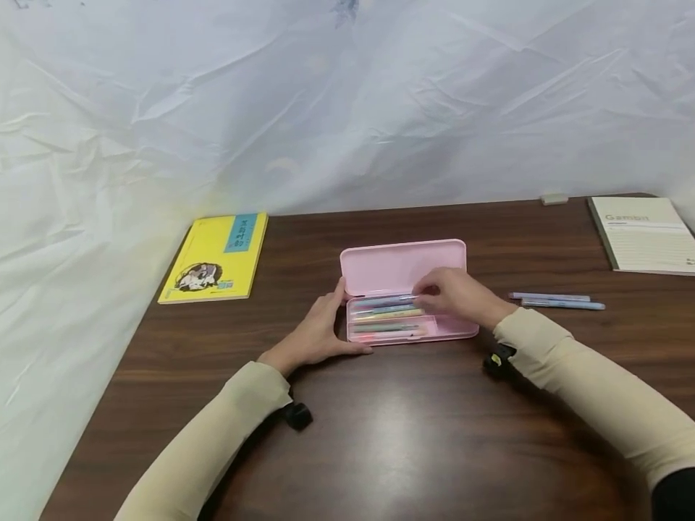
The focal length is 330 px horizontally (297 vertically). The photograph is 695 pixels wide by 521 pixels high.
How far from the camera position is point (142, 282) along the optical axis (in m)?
0.621

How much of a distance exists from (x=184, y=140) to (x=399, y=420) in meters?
0.588

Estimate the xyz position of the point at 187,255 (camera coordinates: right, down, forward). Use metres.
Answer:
(-0.325, -0.011, 0.700)

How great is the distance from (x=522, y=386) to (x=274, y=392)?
0.332m

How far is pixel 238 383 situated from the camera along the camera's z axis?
431 mm

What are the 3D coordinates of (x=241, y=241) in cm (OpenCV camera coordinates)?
(-21.7, -4.3, 70.2)

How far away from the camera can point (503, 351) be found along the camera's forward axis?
40.5 cm

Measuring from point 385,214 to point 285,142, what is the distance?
0.275 metres

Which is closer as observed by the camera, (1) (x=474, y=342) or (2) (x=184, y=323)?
(1) (x=474, y=342)

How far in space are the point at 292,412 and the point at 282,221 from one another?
0.473 metres

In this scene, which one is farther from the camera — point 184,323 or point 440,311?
point 184,323

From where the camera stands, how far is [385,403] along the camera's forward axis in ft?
1.497

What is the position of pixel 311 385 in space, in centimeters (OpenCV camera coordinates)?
(-5.1, 20.1, 49.2)

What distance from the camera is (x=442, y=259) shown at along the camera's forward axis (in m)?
0.533

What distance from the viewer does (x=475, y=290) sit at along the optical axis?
0.439 meters

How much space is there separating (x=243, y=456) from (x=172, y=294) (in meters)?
0.337

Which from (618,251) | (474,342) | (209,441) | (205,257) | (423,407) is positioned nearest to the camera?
(209,441)

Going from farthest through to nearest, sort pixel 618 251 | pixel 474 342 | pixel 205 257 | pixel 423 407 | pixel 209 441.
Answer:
1. pixel 205 257
2. pixel 618 251
3. pixel 474 342
4. pixel 423 407
5. pixel 209 441

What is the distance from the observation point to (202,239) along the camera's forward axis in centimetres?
72.6

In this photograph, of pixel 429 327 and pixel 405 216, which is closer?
pixel 429 327

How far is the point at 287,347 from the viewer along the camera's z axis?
474 millimetres

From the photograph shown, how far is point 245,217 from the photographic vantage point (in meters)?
0.755

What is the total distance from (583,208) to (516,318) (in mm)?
429
